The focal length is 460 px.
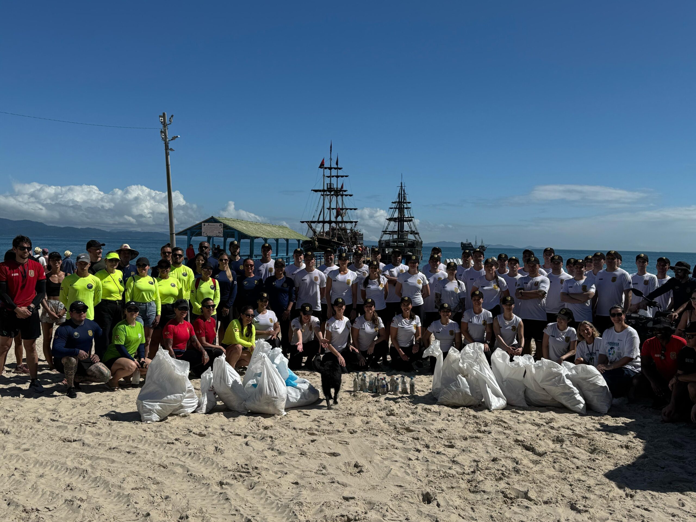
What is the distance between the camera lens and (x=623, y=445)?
14.1ft

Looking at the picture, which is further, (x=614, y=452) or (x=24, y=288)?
(x=24, y=288)

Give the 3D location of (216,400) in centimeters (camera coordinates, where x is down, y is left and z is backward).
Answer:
(159, 150, -528)

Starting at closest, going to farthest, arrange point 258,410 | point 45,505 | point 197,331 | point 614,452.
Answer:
point 45,505
point 614,452
point 258,410
point 197,331

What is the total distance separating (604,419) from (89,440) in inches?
205

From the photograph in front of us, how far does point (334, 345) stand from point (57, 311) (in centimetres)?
390

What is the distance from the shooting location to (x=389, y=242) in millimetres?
62906

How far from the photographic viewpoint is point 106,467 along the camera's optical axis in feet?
12.5

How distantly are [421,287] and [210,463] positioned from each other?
14.5 feet

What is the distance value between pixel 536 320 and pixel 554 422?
246 centimetres

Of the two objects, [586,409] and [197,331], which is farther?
[197,331]

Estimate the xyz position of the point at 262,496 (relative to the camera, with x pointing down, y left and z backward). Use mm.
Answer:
(1757, 639, -3441)

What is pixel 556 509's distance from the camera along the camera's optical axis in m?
3.32

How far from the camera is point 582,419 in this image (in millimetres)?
4953

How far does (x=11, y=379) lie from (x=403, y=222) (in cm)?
6850

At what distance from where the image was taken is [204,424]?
473 centimetres

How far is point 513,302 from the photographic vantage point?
6695 mm

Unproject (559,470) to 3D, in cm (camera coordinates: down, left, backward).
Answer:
(176, -177, -387)

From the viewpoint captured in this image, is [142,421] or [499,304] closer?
[142,421]

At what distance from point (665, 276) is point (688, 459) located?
4.11 metres

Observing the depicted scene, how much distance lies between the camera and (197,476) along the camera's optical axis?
3709 mm

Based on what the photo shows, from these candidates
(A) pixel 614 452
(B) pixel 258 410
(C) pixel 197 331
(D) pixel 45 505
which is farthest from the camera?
(C) pixel 197 331

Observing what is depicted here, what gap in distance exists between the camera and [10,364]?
6.75m
